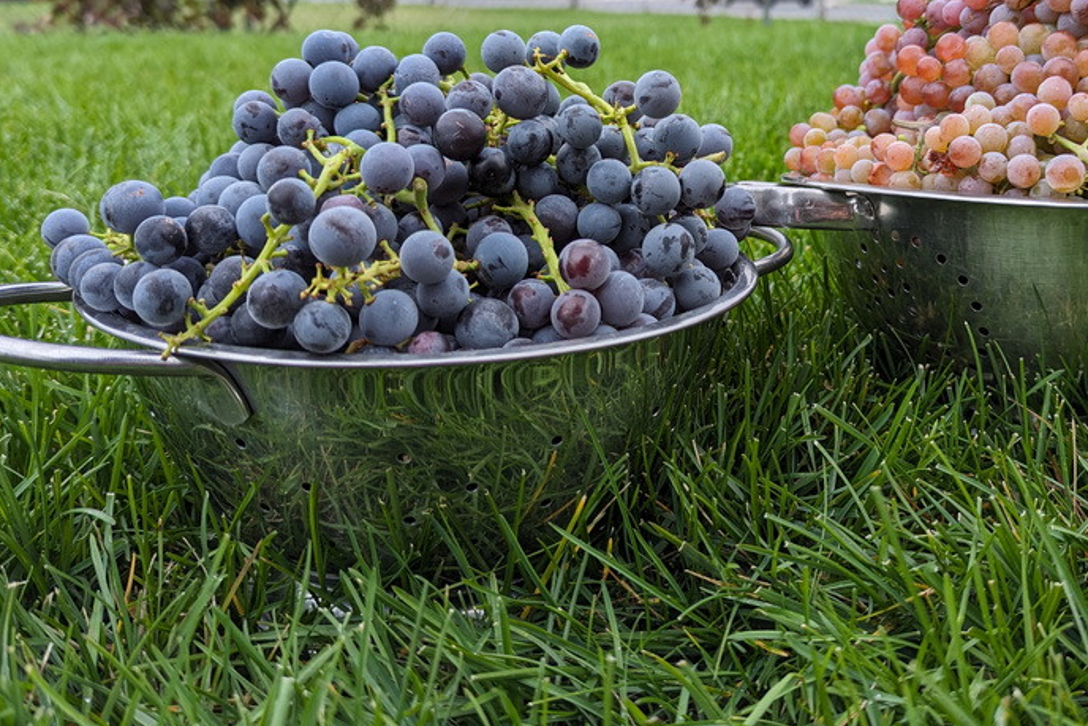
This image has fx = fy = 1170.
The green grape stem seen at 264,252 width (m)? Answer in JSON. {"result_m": 0.006}
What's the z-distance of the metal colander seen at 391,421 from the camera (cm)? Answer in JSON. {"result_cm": 41.5}
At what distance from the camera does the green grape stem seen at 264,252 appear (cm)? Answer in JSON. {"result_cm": 41.4}
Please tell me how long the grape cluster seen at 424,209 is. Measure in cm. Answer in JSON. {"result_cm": 27.5}
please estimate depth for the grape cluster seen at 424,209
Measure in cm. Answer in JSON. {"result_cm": 43.8}
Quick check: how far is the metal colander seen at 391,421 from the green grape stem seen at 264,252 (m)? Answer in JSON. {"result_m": 0.075}
